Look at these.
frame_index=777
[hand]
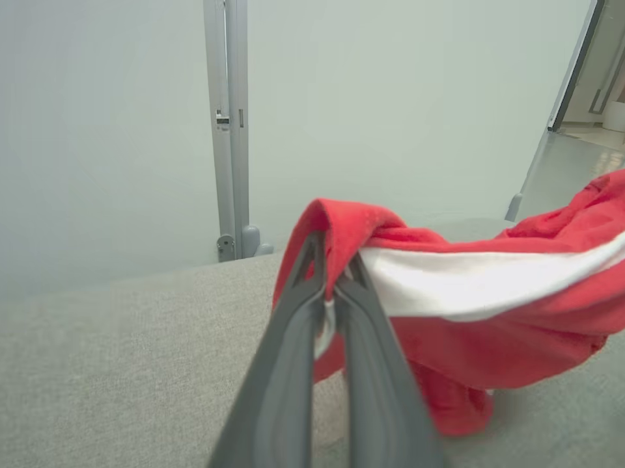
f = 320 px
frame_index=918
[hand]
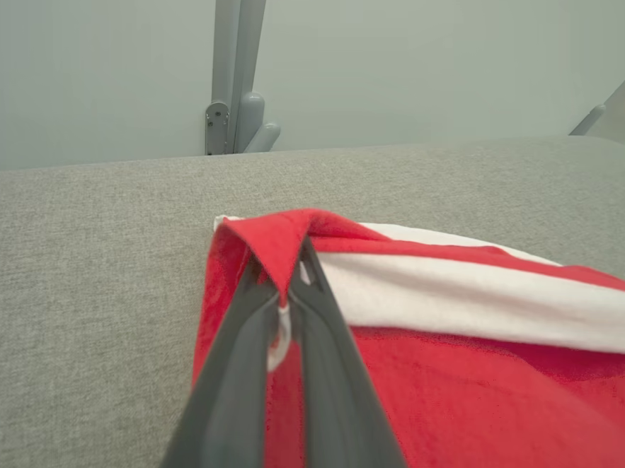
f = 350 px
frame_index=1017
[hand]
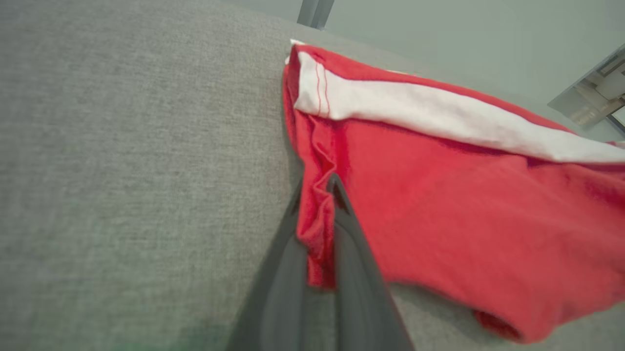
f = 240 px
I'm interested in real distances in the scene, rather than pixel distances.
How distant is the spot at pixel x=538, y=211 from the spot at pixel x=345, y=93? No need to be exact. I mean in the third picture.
About 0.12 m, straight-line.
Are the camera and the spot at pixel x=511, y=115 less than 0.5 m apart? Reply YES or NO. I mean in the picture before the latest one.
NO
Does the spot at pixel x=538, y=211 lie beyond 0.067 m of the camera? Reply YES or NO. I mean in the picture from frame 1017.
YES
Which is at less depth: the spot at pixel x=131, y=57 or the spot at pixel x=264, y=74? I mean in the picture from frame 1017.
It looks like the spot at pixel x=131, y=57 is nearer.
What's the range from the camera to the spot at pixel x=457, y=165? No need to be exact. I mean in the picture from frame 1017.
0.13 m.
